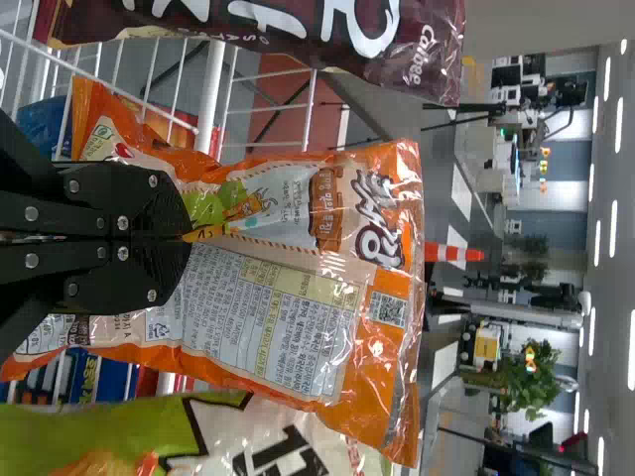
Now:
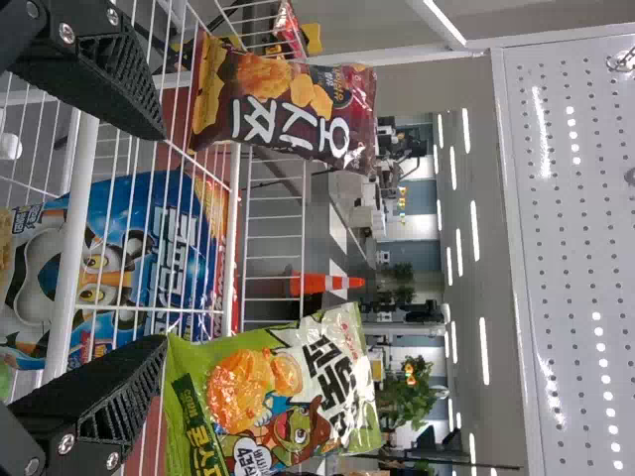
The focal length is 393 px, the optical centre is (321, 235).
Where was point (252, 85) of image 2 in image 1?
out of view
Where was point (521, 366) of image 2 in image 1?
out of view
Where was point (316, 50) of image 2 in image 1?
out of view
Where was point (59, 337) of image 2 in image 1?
out of view
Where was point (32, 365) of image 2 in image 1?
out of view
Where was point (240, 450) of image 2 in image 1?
out of view
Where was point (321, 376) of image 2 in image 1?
out of view
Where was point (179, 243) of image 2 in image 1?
hidden
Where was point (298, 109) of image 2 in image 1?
out of view
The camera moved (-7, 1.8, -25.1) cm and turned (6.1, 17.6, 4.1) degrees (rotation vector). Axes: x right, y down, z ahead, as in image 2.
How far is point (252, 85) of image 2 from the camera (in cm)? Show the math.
Same point in image 1: out of view, so can't triangulate
Depth: about 42.3 cm
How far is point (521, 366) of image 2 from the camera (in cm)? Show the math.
Same point in image 1: out of view, so can't triangulate
Depth: about 39.1 cm
